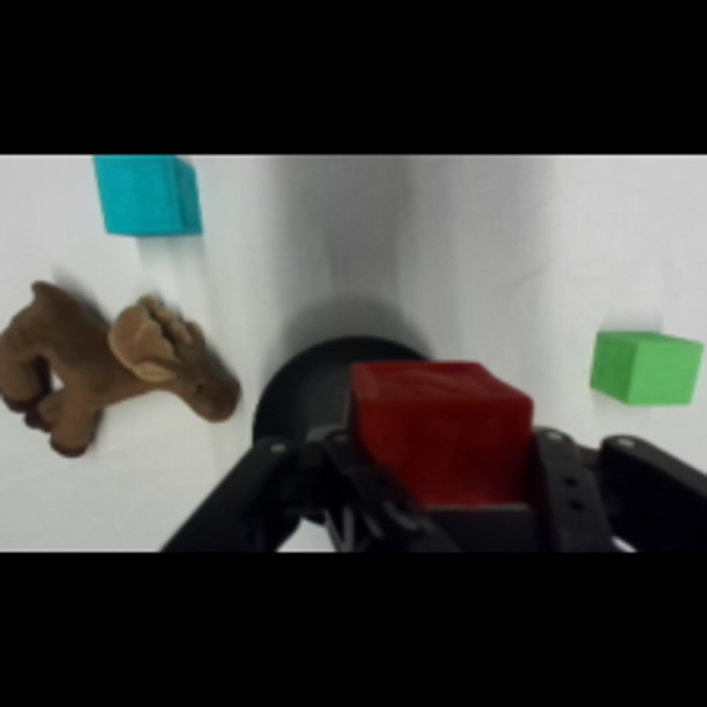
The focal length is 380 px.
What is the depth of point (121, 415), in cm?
37.1
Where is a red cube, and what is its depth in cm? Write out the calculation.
Location: (456, 437)
Endpoints: (358, 435), (528, 435)
Apparent size = 528 - 358 = 170 px
Physical size: about 5.2 cm
Depth = focal length * physical size / apparent size = 380 * 5.2 / 170 = 11.6 cm
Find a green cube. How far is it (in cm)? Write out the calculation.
Location: (635, 370)
Endpoints: (641, 406), (651, 334)
Apparent size = sqrt((651 - 641)^2 + (406 - 334)^2) = 73 px
Physical size: about 6.2 cm
Depth = focal length * physical size / apparent size = 380 * 6.2 / 73 = 32.3 cm
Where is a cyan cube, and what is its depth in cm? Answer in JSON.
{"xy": [140, 194], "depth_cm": 28.2}
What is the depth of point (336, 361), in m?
0.352
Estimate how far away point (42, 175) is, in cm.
32.3
